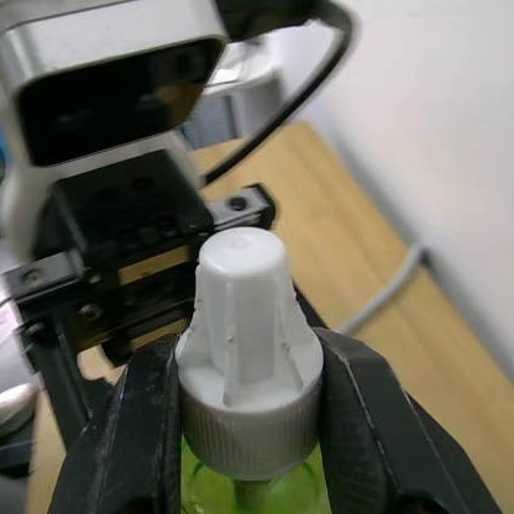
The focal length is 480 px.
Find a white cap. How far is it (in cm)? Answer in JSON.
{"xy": [248, 351], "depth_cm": 7.6}
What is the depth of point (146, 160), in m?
0.129
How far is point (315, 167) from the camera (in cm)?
49.0
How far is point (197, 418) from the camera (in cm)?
8.1
